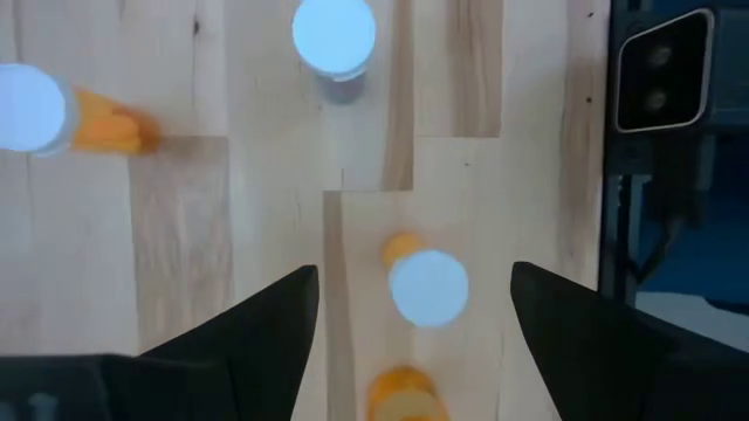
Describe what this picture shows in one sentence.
A black gripper is held above a light wooden surface with several upright items on it, some orange with white tops, and dark equipment stands along the right edge.
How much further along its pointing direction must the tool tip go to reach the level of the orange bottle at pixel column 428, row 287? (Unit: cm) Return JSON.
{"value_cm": 1.2}
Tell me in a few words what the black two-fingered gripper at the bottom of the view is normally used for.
Grasping and holding objects
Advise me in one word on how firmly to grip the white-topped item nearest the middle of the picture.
Gently
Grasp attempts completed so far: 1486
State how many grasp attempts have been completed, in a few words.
1486 grasp attempts
